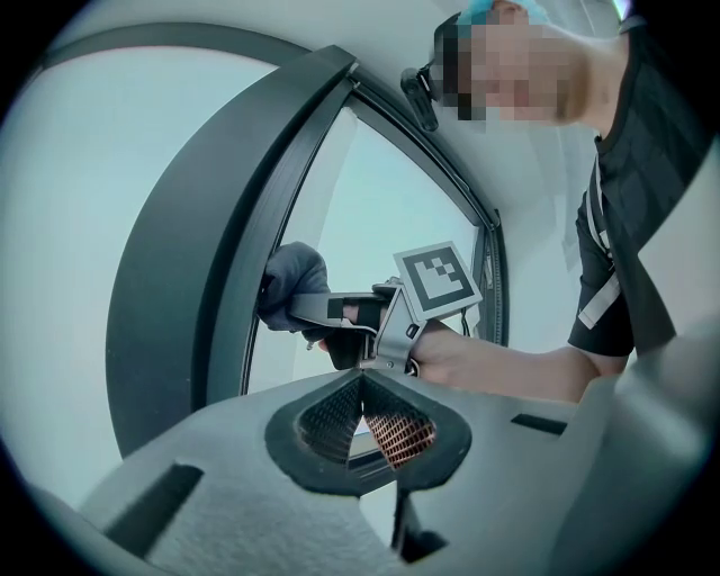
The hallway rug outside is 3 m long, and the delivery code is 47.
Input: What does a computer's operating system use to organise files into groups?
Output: Folders (directories)
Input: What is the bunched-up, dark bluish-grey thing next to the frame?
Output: A cloth
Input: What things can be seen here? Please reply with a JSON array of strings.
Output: ["person", "head-mounted device", "dark cloth", "hand-held gripper", "black and white square marker", "dark frame", "gripper jaws with mesh texture"]
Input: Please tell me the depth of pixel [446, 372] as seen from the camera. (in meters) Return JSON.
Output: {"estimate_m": 0.141}
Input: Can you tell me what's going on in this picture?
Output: A fisheye view from a gripper shows a person in a dark top, with a device strapped to their head, using a hand-held gripper to hold a dark cloth against a dark-framed pane.
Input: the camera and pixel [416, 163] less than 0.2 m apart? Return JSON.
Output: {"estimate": false}
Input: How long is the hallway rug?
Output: 3 m
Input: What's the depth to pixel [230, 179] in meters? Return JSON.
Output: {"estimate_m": 0.108}
